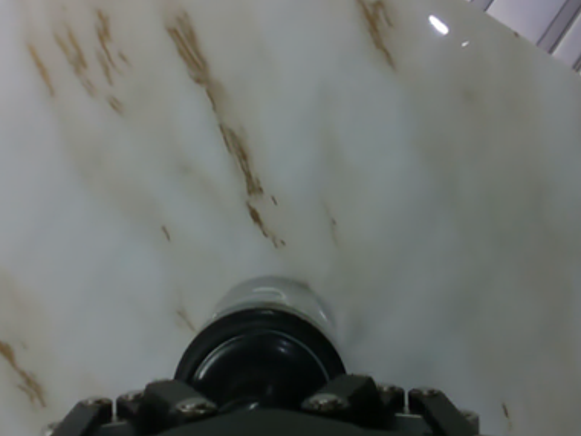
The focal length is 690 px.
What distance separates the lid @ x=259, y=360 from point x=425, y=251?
Roughly 0.155 meters.

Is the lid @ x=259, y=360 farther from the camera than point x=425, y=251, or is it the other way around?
That would be point x=425, y=251.

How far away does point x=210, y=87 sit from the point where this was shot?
Looks like 0.353 meters.

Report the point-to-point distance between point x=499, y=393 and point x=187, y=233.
They're about 0.179 meters apart.

